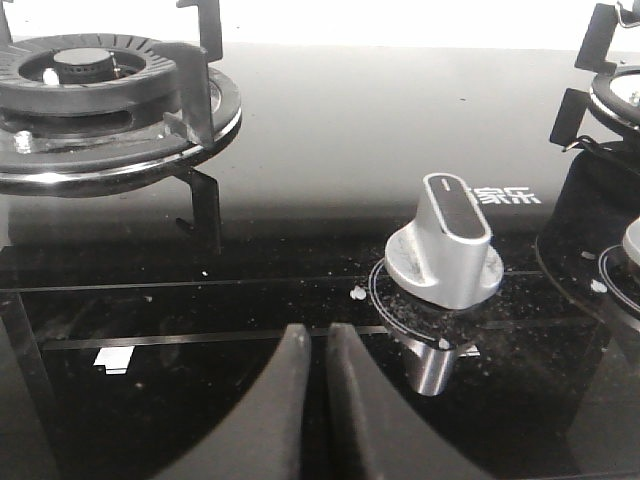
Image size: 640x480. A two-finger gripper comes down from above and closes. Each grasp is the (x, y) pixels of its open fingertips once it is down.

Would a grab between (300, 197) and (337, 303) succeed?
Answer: No

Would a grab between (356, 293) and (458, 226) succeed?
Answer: Yes

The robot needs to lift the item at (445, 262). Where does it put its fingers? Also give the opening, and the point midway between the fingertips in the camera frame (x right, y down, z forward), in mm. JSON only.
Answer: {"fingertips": [[355, 253], [531, 294]], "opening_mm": 66, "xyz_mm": [45, 20, 187]}

